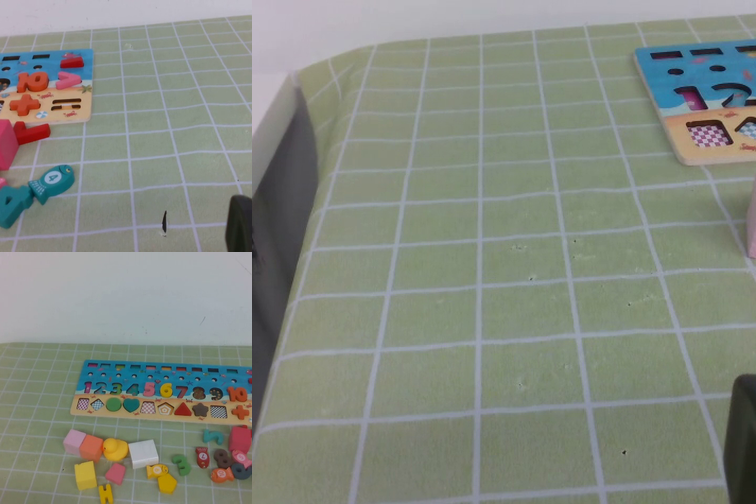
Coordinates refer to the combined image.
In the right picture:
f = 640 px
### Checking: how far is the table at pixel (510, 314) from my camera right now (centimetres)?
32.4 cm

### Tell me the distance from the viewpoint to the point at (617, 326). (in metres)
0.312 m

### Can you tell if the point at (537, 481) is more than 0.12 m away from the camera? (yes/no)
yes

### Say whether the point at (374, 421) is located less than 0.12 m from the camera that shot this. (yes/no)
no

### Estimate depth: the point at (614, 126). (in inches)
18.5 in

